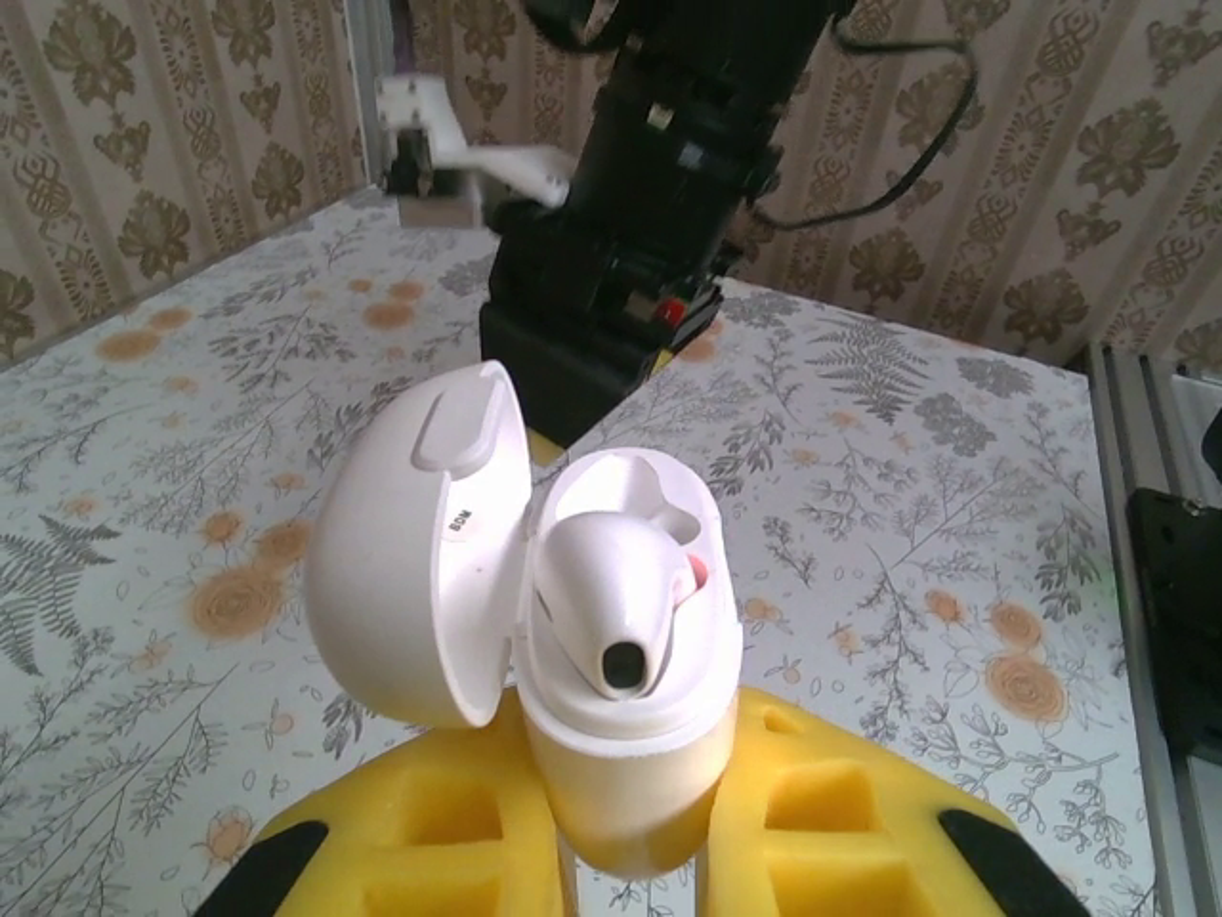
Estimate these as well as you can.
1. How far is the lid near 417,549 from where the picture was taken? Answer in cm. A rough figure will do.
6 cm.
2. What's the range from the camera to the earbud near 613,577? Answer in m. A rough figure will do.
0.06 m.
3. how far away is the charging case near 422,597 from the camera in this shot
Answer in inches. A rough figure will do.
2 in.
